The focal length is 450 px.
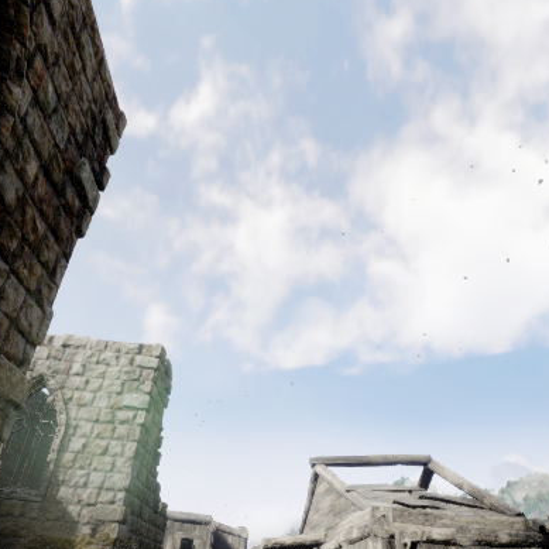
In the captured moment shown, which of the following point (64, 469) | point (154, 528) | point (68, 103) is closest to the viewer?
point (68, 103)

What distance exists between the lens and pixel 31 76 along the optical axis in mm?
4918

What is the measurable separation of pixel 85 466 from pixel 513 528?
40.3 feet

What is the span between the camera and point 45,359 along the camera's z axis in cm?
1253

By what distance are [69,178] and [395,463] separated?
16.5 meters

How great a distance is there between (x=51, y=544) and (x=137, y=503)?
229 cm

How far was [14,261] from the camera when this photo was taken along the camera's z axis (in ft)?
15.4

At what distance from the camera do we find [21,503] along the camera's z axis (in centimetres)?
1023

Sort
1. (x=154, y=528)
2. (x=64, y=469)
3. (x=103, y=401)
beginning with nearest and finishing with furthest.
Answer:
(x=64, y=469)
(x=103, y=401)
(x=154, y=528)

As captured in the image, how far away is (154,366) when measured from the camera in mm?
12483

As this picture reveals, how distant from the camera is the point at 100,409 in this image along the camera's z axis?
11.7 meters

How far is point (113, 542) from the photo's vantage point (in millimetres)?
9791

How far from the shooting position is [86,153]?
20.7 feet

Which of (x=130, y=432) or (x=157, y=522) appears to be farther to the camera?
(x=157, y=522)

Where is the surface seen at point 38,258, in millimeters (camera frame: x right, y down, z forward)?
(-2659, -141, 5158)

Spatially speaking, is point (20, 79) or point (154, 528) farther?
point (154, 528)

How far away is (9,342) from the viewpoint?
15.1 feet

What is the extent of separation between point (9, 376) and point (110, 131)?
156 inches

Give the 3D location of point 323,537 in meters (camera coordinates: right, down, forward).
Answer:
(1.79, 9.53, 15.13)

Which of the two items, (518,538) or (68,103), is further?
(518,538)

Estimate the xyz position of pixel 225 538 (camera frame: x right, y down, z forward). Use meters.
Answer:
(-2.64, 14.06, 22.17)

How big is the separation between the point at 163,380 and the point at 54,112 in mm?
9500

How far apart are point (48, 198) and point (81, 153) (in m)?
1.06
